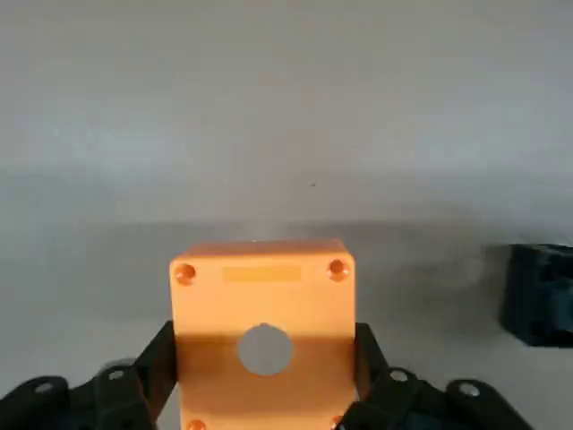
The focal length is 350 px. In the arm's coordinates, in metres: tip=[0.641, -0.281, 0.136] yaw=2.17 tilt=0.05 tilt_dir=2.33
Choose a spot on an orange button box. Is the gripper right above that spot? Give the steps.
Orange button box: at (263, 296)
Where the gripper would land: (272, 262)
Gap right in the picture ≈ -0.002 m
Gap up in the picture ≈ 0.026 m (as if seen from straight overhead; perspective puts the point's pixel below the landing spot)
Picture right, in the arm's axes = (cos(yaw), sin(yaw)) = (cos(2.17), sin(2.17)) = (-0.564, 0.826)
Picture up, in the arm's axes = (-sin(yaw), cos(yaw)) = (-0.826, -0.564)
Move = gap right × picture right + gap up × picture up = -0.002 × (-0.564, 0.826) + 0.026 × (-0.826, -0.564) = (-0.020, -0.016) m
New position = tip + move = (0.641, -0.281) + (-0.020, -0.016) = (0.621, -0.297) m
Length of the move = √((-0.020)² + (-0.016)²) = 0.026 m
Lined up (within 0.02 m)? 0.026 ≥ 0.02, so no
